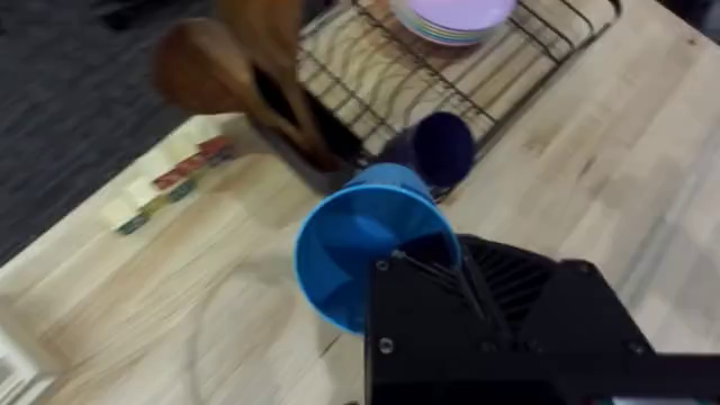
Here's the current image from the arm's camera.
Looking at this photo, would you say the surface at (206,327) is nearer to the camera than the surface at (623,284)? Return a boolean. True
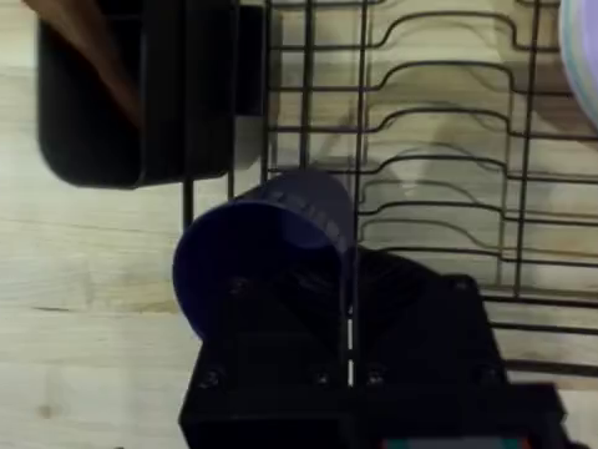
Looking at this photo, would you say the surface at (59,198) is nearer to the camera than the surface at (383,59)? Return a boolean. False
